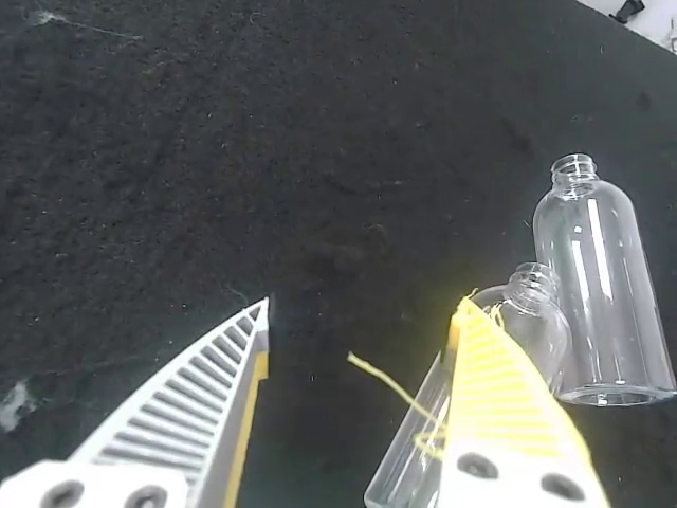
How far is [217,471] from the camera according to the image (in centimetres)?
8.4

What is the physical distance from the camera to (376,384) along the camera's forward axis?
18.5 centimetres

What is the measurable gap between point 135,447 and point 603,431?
197mm

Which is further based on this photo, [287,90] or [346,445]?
[287,90]

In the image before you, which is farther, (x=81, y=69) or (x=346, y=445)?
(x=81, y=69)

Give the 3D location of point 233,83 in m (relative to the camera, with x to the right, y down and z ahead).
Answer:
(-0.044, -0.078, 0.229)

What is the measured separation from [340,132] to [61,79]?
123mm

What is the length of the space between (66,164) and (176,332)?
82 mm

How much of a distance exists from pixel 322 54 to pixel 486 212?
0.377 feet

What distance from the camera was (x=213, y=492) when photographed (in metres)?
0.081

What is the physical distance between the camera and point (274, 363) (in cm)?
17.8

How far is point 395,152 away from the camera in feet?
0.763

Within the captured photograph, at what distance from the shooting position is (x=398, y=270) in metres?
0.208

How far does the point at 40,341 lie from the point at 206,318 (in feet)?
0.178

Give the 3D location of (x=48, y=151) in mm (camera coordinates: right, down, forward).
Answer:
(-110, -38, 191)

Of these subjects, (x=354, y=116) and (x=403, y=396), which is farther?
(x=354, y=116)

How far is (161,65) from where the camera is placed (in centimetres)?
22.3

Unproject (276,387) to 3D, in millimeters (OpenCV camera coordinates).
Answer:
(-18, 51, 175)

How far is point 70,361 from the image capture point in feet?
0.528

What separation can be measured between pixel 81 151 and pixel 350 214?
11.4cm

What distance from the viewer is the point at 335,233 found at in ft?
0.682
